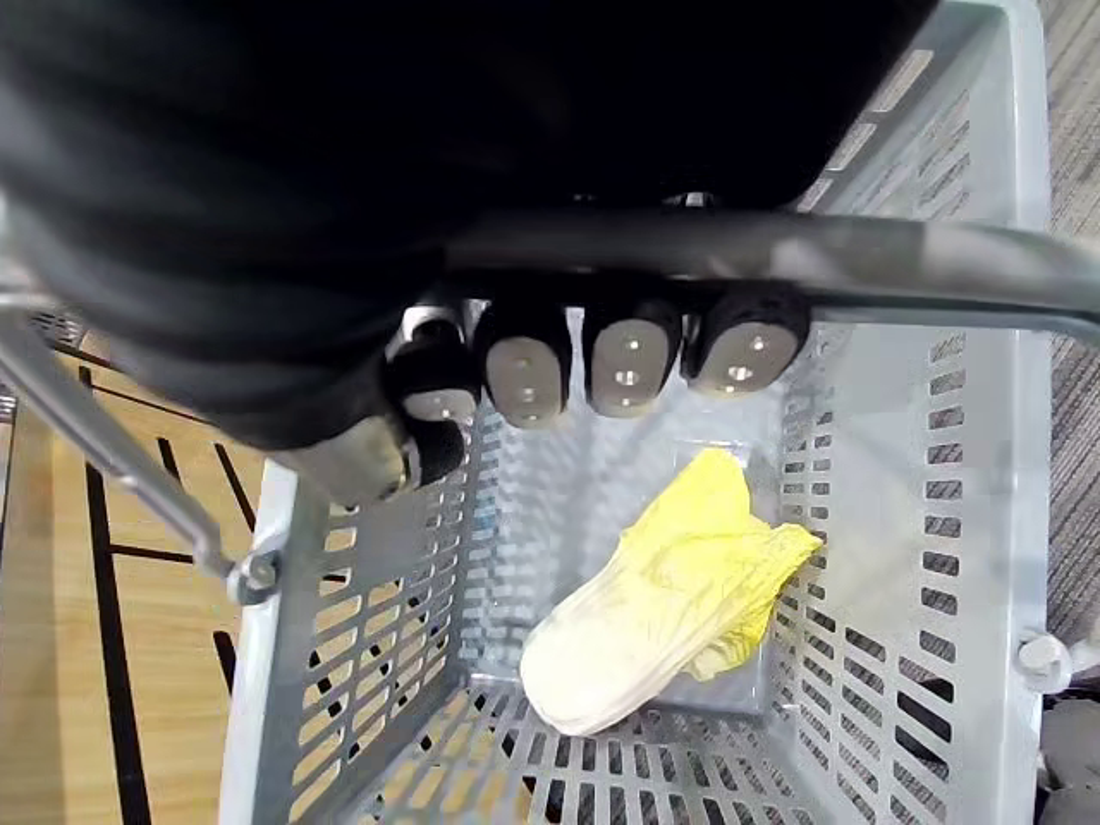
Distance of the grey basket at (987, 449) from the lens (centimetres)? 16 centimetres.
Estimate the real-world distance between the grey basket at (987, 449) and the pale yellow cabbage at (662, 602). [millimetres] 185 millimetres.
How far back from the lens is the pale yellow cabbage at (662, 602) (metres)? 0.31 metres.
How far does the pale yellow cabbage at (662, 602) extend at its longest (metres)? 0.17 metres.
